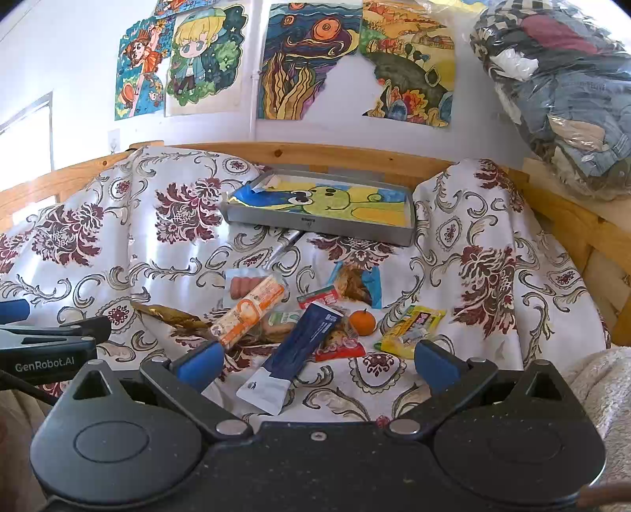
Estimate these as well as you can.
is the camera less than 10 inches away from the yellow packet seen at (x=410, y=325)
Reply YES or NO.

NO

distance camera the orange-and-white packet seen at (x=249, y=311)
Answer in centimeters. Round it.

37 centimeters from the camera.

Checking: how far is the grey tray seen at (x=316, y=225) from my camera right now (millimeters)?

521 millimeters or so.

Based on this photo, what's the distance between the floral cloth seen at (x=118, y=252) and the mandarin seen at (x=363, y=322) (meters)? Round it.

The distance is about 0.44 meters.

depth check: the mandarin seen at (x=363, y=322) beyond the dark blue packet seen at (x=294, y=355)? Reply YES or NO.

YES

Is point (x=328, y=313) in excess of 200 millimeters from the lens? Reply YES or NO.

YES

